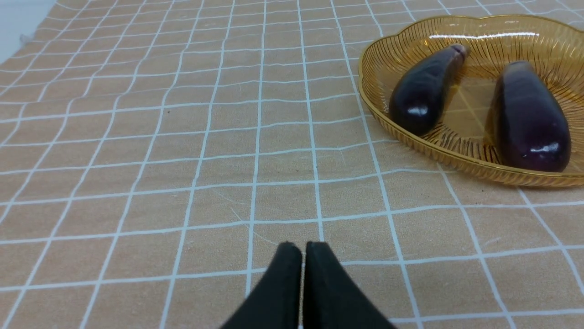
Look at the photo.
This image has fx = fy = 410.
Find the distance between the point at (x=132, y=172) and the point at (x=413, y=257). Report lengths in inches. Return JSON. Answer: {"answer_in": 9.2}
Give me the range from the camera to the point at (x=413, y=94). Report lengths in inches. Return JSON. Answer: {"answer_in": 13.1}
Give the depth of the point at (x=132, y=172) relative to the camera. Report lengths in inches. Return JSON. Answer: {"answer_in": 13.6}
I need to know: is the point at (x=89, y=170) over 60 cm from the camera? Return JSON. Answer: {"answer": false}
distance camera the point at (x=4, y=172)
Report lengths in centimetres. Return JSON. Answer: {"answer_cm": 36.0}
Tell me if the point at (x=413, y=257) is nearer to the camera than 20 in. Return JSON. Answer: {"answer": true}
